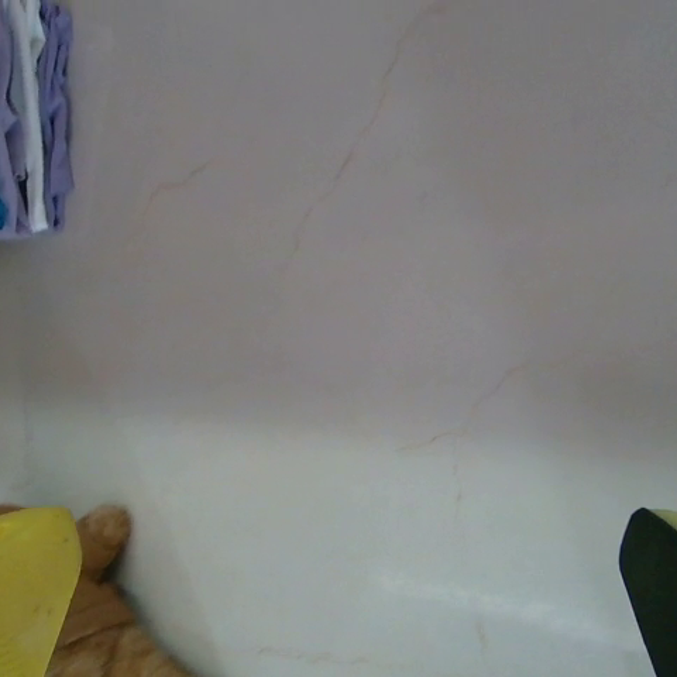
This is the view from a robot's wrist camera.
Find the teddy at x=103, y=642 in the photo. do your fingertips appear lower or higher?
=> higher
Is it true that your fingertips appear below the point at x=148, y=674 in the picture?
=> no
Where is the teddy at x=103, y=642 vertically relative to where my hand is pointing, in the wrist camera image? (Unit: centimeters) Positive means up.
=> -31.7
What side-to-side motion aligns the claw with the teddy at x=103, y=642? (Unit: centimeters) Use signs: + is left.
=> 18.4
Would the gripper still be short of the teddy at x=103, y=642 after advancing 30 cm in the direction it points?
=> no
